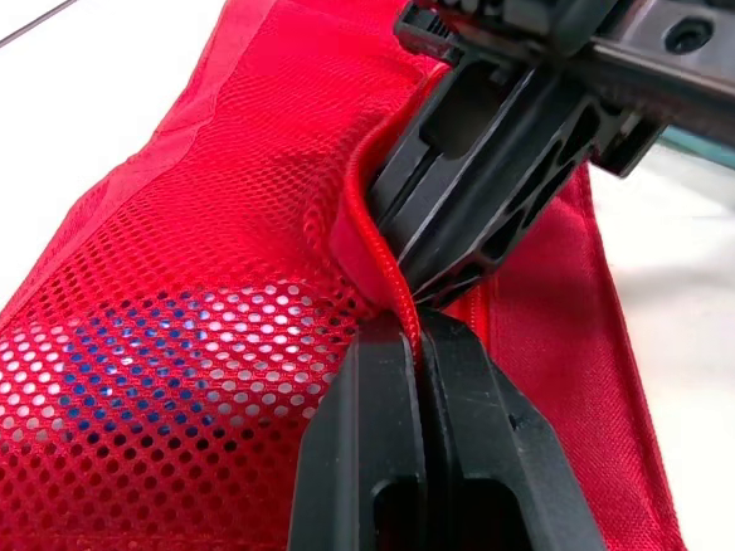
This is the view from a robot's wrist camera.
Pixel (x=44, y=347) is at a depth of 11 cm.
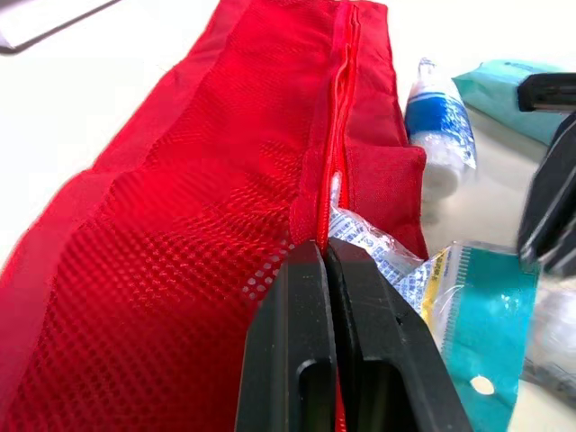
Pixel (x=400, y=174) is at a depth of 17 cm.
